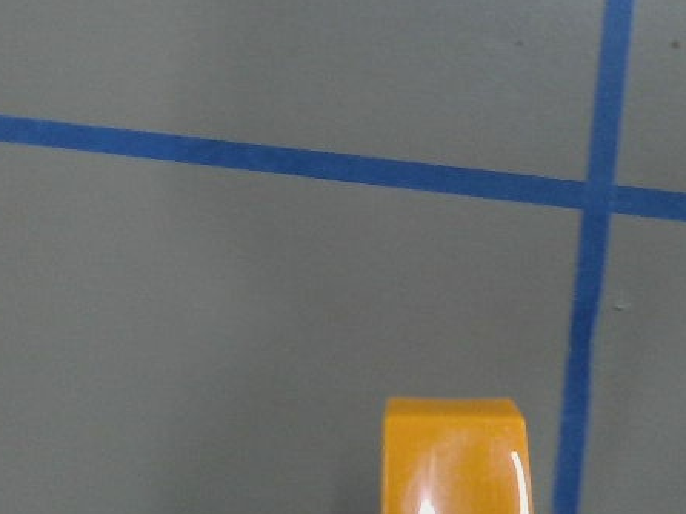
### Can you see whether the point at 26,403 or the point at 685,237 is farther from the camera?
the point at 26,403

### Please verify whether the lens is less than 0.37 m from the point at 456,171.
yes

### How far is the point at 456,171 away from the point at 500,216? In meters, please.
about 0.023 m

